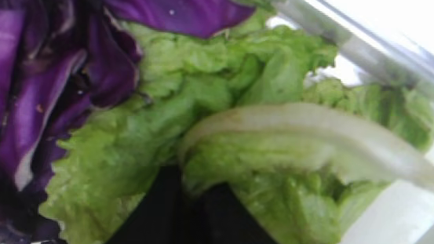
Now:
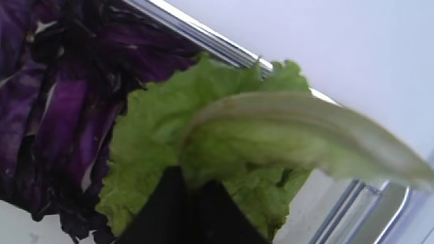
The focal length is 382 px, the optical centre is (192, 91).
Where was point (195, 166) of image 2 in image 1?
moved
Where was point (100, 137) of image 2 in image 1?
[46, 107]
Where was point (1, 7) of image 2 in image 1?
out of view
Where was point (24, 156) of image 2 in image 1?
out of view
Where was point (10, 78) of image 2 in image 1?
out of view
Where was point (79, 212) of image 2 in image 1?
[11, 222]
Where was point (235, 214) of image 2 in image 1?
on the gripper
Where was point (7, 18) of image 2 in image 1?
out of view
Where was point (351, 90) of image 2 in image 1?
out of view
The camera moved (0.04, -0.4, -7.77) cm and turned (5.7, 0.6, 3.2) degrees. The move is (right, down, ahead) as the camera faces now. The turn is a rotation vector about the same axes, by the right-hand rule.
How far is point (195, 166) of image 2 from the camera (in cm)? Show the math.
Match in image 1: it moved, so can't triangulate
Depth by eye ~ 10.9 cm
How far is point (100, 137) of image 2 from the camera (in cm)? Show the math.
Match in image 1: (46, 107)
Lens distortion: small
Without the rotation = (46, 107) rotated by (-5.7, -0.6, -3.2) degrees = (42, 154)
Shift in x = 42 - 100 = -58 px
Pixels from centre = 42 - 192 = -150 px
Depth = (focal length * move right - pixels from centre * move ahead) / shift = (382 * 0.04 - (-150) * (-7.77)) / (-58) = (15.28 - 1165.5) / (-58) = -1150.22 / (-58) = 19.8 cm
